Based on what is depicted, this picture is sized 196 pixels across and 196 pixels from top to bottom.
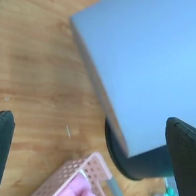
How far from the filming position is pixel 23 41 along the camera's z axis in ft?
1.757

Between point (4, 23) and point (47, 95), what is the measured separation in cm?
16.8

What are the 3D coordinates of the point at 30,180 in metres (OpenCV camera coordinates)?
(-0.121, 0.147, 0.473)

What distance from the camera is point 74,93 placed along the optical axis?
611mm

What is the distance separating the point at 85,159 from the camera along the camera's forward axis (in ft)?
1.595

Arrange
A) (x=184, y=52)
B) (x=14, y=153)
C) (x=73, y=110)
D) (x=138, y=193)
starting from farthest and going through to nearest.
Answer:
(x=138, y=193) → (x=73, y=110) → (x=14, y=153) → (x=184, y=52)

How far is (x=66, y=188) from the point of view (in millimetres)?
455

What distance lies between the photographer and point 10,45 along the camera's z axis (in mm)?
508

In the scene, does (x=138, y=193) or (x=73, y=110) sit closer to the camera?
(x=73, y=110)

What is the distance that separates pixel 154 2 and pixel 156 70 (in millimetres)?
67

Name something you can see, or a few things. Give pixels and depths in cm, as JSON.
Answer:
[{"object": "large container", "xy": [193, 39], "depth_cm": 23.8}]

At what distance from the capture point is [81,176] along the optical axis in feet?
1.624

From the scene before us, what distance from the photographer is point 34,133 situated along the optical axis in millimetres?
503

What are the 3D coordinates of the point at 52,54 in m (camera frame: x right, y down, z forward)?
(-0.102, -0.097, 0.588)

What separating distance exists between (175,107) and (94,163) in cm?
28.7

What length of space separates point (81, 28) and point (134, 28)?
55mm

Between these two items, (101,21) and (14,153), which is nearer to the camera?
(101,21)

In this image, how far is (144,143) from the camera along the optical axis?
0.912 ft
